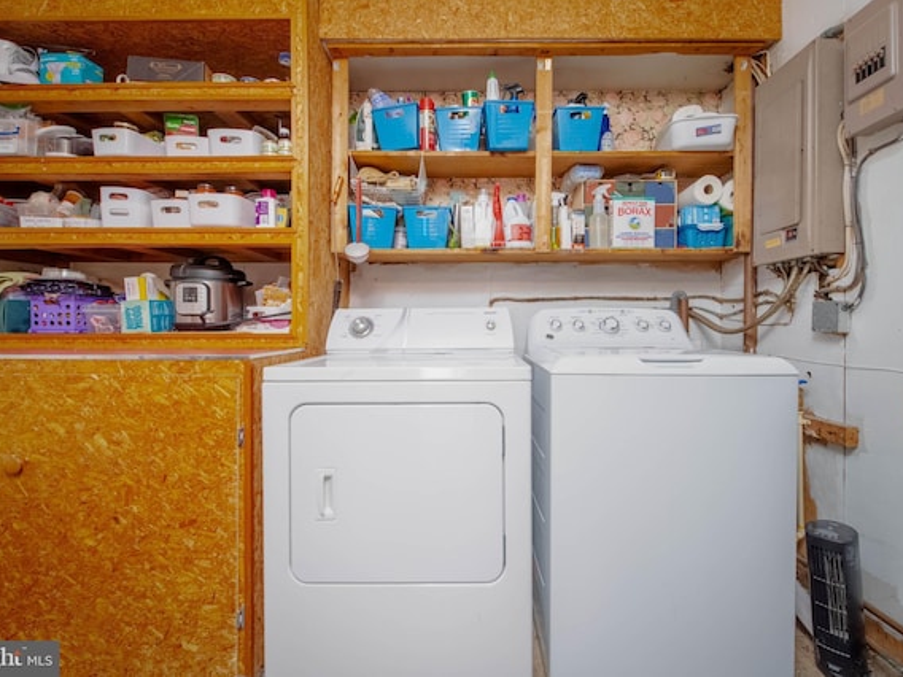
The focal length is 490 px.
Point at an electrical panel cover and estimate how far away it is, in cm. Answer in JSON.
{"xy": [800, 158], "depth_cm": 146.4}
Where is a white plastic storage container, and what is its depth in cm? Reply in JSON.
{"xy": [697, 131], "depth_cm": 171.5}
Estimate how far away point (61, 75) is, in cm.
162.0
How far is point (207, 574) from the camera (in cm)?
125.8
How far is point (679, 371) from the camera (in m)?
1.196
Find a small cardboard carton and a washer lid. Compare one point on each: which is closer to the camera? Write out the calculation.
Small cardboard carton: at (166, 69), depth ≈ 161.9 cm
Washer lid: at (662, 363), depth ≈ 122.2 cm
Compare the depths: 122.2 < 161.9
Answer: washer lid
